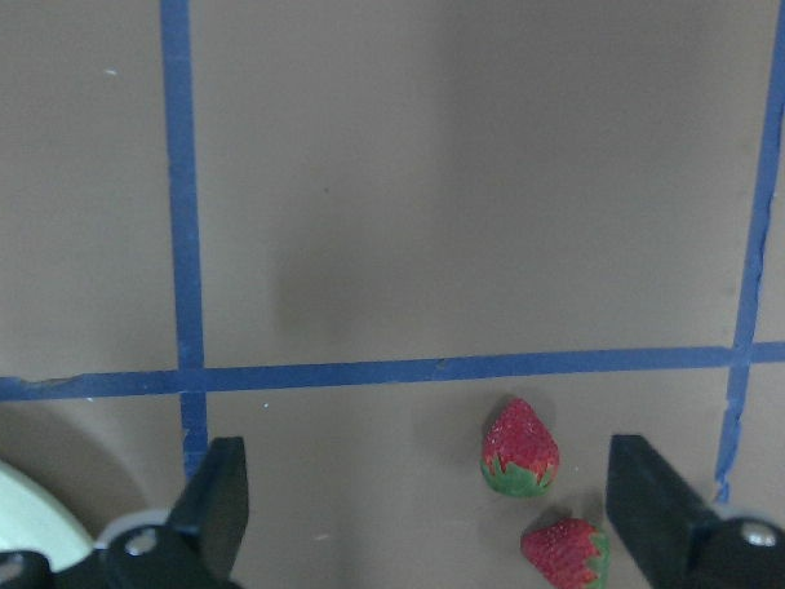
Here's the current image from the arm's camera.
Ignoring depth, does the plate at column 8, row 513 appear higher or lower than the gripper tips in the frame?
lower
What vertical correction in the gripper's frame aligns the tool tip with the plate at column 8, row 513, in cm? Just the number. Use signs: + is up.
-4.9
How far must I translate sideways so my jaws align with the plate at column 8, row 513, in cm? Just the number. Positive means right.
-15.0
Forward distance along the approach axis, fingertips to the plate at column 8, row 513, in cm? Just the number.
5.0
